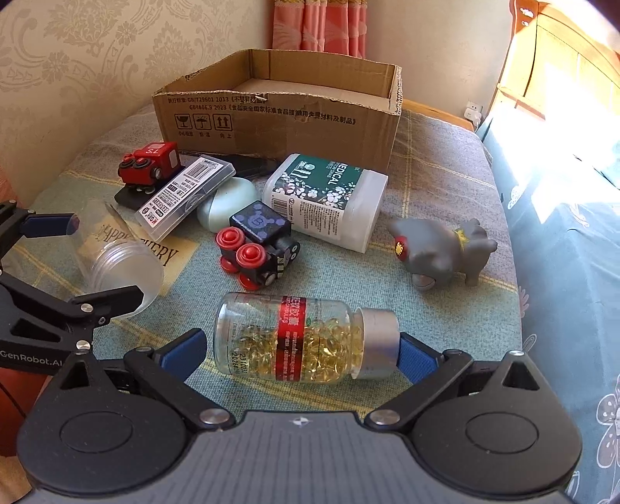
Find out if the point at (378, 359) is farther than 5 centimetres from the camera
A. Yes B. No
A
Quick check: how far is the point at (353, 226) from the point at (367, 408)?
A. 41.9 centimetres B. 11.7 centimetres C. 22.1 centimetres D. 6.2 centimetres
B
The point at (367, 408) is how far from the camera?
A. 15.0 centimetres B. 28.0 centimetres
A
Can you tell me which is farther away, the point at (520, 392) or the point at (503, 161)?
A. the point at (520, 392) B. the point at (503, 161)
B
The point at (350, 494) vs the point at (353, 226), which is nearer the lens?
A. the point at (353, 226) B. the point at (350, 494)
B
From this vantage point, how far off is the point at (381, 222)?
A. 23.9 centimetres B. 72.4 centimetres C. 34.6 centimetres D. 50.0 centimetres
A
